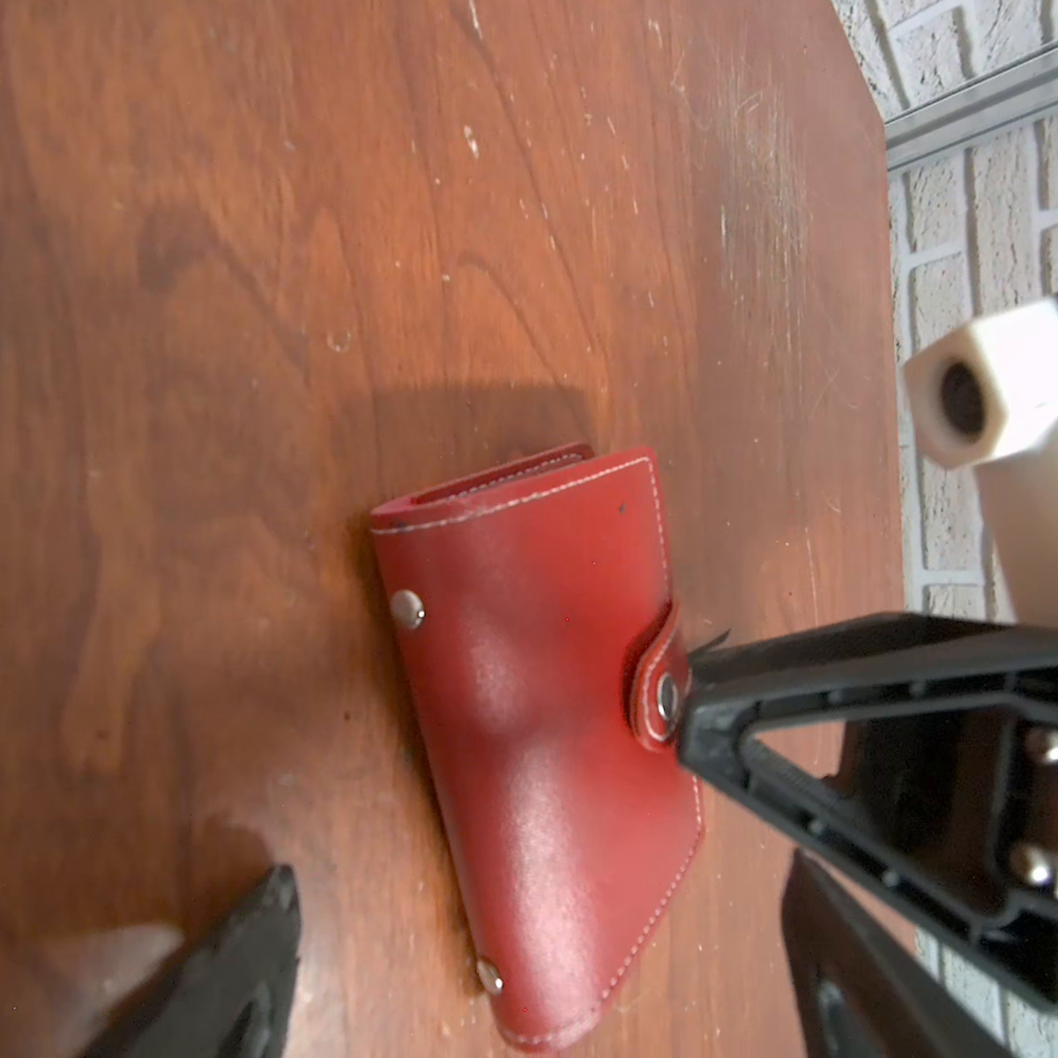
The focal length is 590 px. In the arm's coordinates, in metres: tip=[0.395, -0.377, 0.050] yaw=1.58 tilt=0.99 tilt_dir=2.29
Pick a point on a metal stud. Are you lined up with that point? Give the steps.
Metal stud: pixel (403, 604)
Spot straight below the gripper: (407, 844)
Gap right in the picture ≈ -0.013 m
Gap up in the picture ≈ 0.043 m
Picture right, in the arm's axes = (cos(yaw), sin(yaw)) = (cos(1.58), sin(1.58)) = (-0.009, 1.000)
Picture up, in the arm's axes = (-sin(yaw), cos(yaw)) = (-1.000, -0.009)
Move = gap right × picture right + gap up × picture up = -0.013 × (-0.009, 1.000) + 0.043 × (-1.000, -0.009) = (-0.043, -0.013) m
Target = tip + move = (0.395, -0.377) + (-0.043, -0.013) = (0.352, -0.390) m
Distance to move = √((-0.043)² + (-0.013)²) = 0.045 m
Lined up (within 0.02 m)? 0.045 ≥ 0.02, so no
